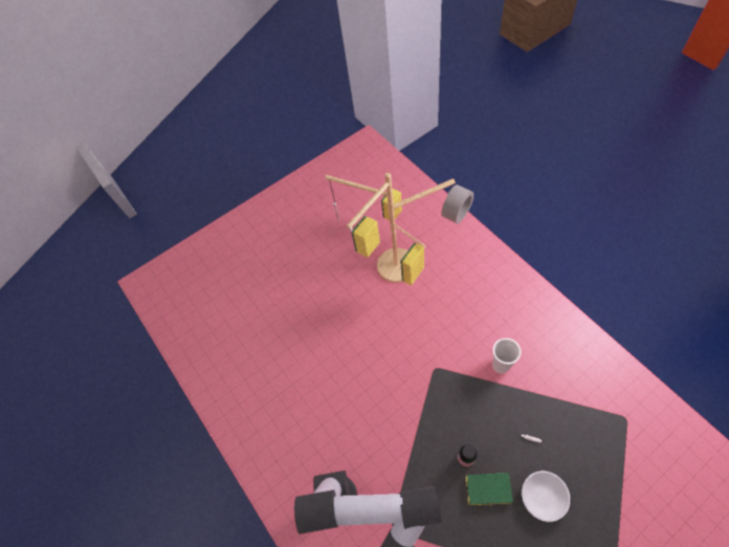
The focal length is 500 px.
distance the bottle at (467,456) and the cup at (506,354)
12.9 inches.
distance the point at (422,497) and the sponge at (366,236)
22.8 inches.
distance the point at (336,484) and the point at (508,500)
17.1 inches.
